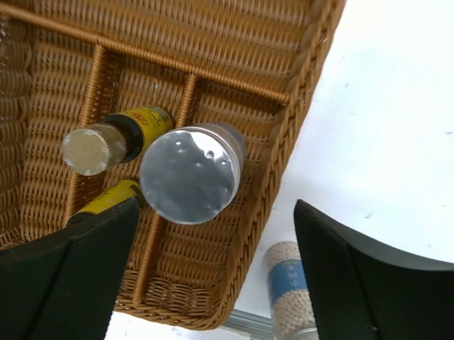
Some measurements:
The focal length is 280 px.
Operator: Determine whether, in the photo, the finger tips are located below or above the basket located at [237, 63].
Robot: The finger tips appear below the basket located at [237, 63] in the photo.
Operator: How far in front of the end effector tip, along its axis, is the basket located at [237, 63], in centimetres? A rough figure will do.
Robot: It's 19 cm.
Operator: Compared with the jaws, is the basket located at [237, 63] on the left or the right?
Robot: Right.
